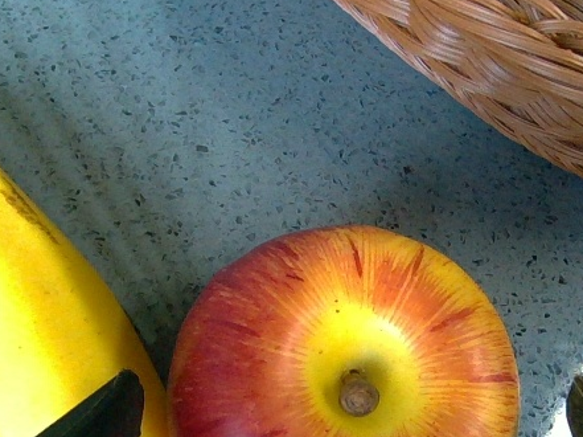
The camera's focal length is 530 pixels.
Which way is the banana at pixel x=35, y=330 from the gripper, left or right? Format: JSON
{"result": "left"}
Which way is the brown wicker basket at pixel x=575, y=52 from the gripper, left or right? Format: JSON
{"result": "right"}
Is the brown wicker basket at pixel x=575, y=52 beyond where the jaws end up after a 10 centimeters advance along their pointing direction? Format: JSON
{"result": false}
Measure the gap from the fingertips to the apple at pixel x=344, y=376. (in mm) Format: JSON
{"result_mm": 3}
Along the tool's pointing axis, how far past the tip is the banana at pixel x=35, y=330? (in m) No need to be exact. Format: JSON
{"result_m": 0.02}
